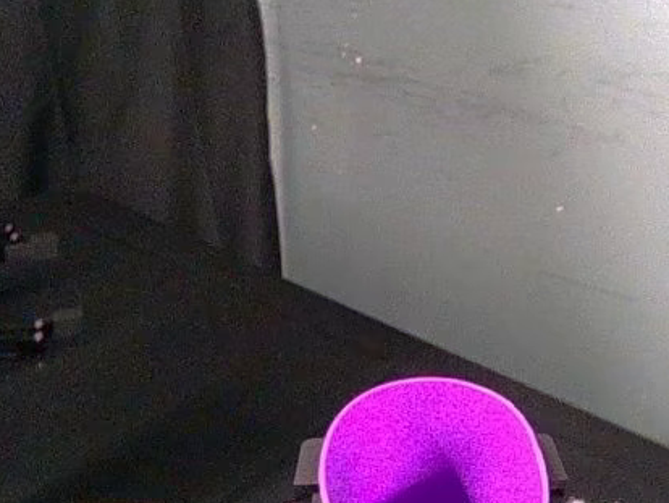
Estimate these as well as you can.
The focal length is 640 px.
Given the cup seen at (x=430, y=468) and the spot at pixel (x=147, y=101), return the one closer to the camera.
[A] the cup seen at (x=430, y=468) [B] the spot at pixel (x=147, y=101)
[A]
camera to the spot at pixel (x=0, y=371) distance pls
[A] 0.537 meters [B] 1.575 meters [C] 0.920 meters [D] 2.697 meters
[A]
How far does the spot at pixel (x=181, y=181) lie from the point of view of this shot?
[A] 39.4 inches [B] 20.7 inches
[A]
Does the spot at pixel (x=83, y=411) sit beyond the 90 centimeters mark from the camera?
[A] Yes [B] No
[B]
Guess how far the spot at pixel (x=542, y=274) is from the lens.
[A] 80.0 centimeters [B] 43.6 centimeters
[A]
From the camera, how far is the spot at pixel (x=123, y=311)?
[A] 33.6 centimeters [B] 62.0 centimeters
[B]
